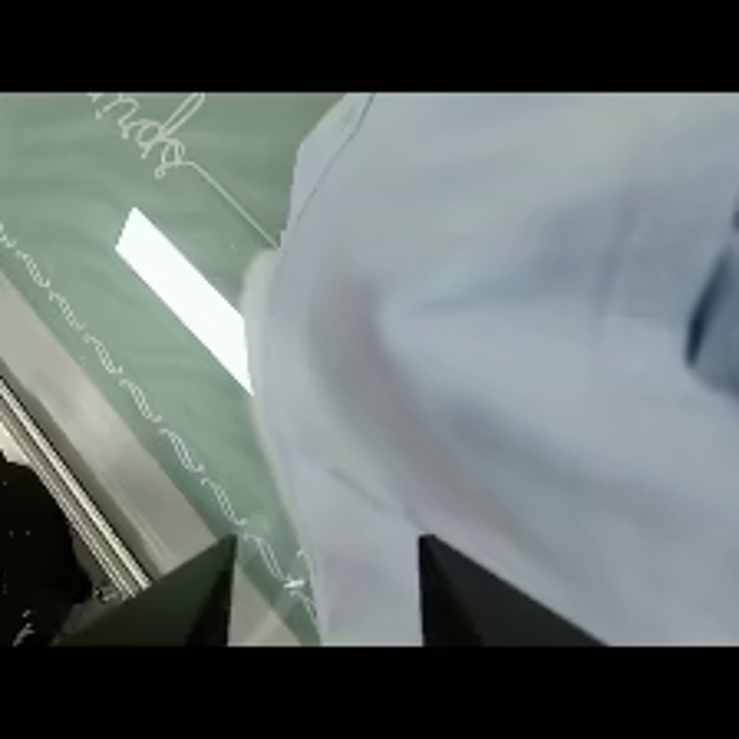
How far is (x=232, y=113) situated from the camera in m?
0.32

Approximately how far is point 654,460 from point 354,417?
11.6 centimetres

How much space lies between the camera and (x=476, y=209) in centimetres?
26.1

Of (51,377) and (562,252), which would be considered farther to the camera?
(51,377)

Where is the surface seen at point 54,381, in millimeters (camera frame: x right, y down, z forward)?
(-155, -17, 440)

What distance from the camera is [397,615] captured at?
323mm

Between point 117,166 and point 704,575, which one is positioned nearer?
point 704,575

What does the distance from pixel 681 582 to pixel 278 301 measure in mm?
187

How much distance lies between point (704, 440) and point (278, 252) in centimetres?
17.7

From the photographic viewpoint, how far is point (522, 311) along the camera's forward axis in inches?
10.30

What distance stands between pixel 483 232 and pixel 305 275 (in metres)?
0.08

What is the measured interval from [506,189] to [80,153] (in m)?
0.23

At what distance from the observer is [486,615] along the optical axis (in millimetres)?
145

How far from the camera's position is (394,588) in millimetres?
321

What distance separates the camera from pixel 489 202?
0.845ft

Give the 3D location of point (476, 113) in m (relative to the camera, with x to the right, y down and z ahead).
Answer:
(0.052, -0.100, 0.254)

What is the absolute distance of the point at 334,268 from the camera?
300 mm

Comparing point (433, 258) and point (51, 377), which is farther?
point (51, 377)

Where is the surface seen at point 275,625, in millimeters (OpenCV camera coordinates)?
(-22, 104, 367)

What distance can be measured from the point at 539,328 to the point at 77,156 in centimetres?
25.7

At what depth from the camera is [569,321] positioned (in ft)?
0.83
